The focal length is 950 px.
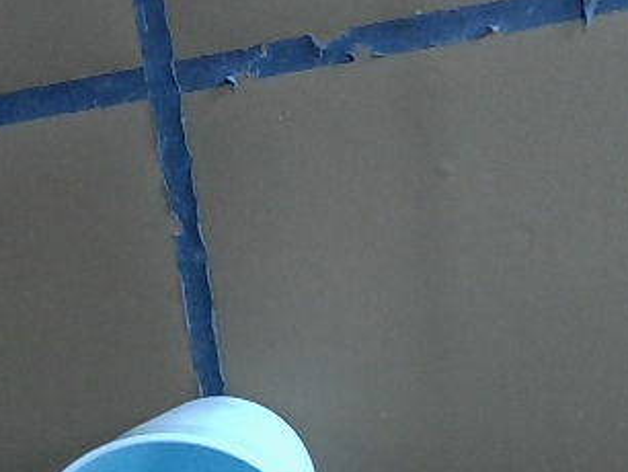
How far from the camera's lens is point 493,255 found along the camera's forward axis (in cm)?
28.6

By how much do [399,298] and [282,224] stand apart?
0.042 meters

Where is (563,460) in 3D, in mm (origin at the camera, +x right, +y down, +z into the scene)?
(74, 67, 289)

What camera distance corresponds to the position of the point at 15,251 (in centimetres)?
29.4

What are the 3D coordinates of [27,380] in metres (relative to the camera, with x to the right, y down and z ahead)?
(-0.092, 0.046, 0.297)

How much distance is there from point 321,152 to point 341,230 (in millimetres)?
24

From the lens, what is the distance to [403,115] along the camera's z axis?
11.20 inches

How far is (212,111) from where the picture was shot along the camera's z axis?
288 mm

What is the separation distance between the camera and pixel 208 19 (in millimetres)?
286

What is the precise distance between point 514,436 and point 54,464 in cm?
14.4

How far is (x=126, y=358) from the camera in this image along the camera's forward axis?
0.294m

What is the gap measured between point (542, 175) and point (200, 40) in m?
0.109

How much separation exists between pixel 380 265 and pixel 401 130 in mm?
41

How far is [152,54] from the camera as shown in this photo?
28.7 centimetres

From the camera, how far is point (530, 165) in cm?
28.4

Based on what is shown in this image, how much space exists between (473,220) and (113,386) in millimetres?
122

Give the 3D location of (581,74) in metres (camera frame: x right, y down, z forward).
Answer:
(0.076, -0.046, 0.281)

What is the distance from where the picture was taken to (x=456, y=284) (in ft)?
0.942
